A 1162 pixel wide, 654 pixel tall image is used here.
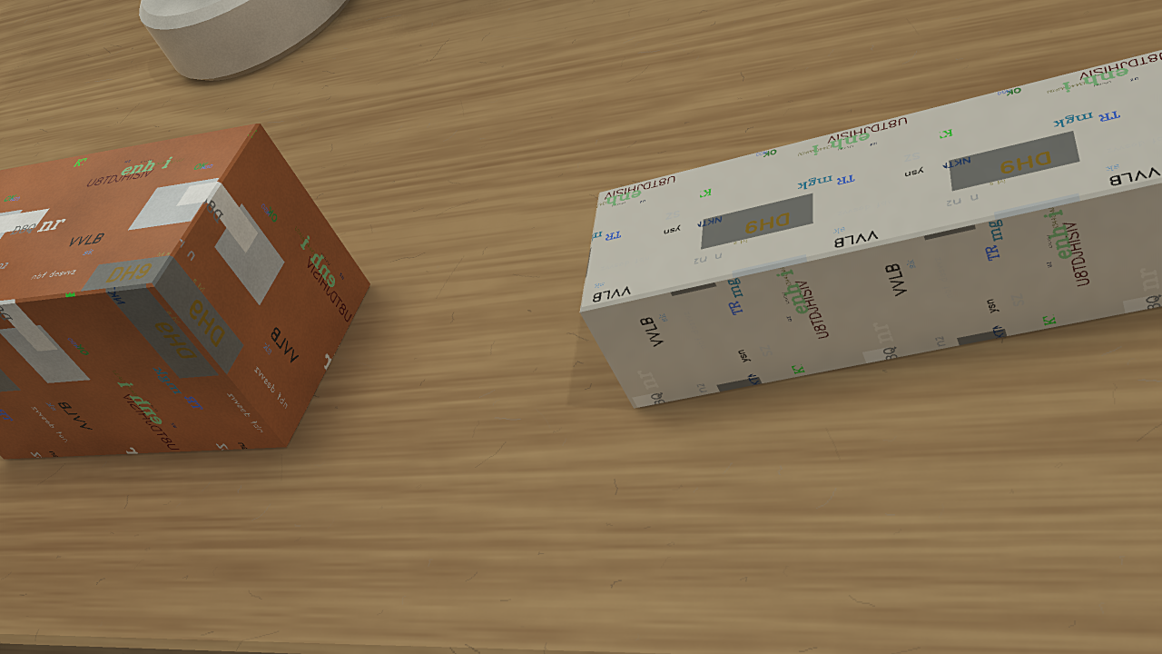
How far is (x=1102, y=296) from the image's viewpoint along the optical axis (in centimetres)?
32.2

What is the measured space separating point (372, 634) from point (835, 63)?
0.227 metres

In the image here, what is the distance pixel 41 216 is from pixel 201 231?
0.071 meters

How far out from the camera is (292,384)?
1.377ft

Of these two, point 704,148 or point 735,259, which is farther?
point 704,148

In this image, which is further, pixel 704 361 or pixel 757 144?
pixel 757 144

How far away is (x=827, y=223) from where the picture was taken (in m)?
0.330

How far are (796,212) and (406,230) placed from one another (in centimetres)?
17.6

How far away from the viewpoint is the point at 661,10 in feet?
1.668

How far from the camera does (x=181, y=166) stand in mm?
414

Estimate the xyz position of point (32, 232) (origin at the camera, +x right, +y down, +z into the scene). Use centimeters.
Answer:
(-16.6, -2.8, 42.3)

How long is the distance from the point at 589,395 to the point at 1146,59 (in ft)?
0.530

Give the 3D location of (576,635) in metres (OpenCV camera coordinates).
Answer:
(-0.001, 0.071, 0.324)

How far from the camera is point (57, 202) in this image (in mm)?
431

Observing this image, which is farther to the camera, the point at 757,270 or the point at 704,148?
the point at 704,148

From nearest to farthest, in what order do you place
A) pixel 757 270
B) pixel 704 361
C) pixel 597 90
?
pixel 757 270 < pixel 704 361 < pixel 597 90

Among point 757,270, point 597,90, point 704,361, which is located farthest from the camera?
point 597,90

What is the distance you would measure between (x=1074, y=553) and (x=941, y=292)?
6.9 cm

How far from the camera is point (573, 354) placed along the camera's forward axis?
394 mm

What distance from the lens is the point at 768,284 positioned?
33.1 cm

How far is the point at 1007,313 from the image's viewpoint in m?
0.329

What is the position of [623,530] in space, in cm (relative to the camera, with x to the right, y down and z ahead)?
(1.0, 4.9, 34.1)

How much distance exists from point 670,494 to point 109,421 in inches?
7.50
